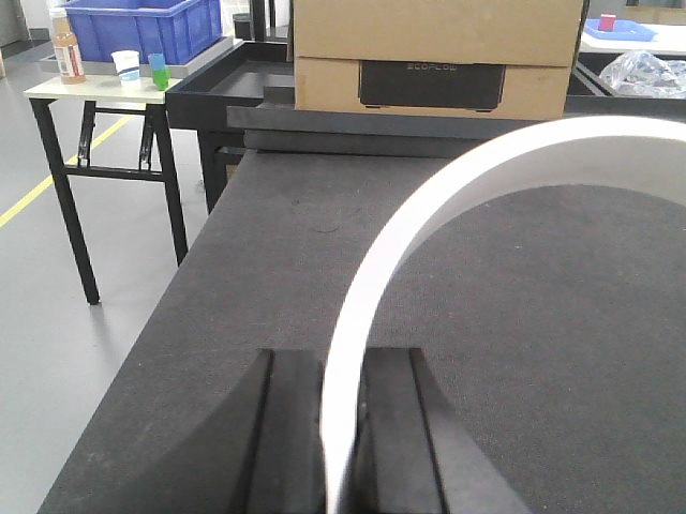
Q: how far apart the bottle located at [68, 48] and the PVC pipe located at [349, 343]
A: 1.73 meters
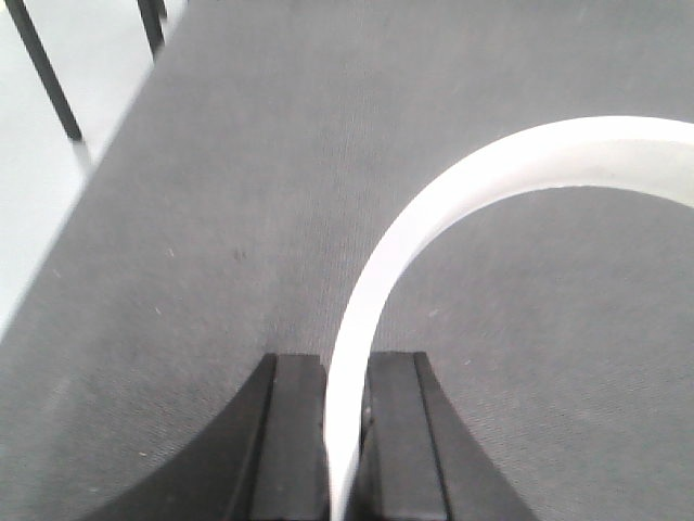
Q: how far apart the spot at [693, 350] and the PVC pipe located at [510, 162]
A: 0.29 meters
